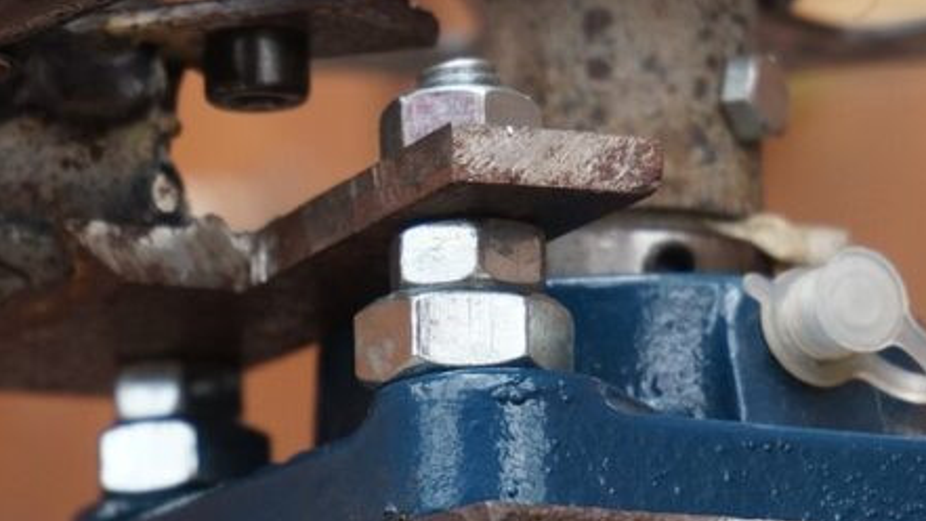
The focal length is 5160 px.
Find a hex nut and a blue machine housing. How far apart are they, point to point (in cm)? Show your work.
Hex nut: at (460, 332), depth: about 50.3 cm
Blue machine housing: at (630, 456), depth: about 50.4 cm
Gap in the image plane: about 2.0 cm
Depth gap = 50.4 - 50.3 = 0.1 cm
Distance = sqrt(gap in the image plane^2 + depth gap^2) = sqrt(2.0^2 + 0.1^2) = 2.0 cm
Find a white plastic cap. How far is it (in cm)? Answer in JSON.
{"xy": [849, 326], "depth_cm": 52.8}
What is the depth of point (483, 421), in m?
0.50
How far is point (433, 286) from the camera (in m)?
0.51
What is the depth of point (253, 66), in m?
0.55
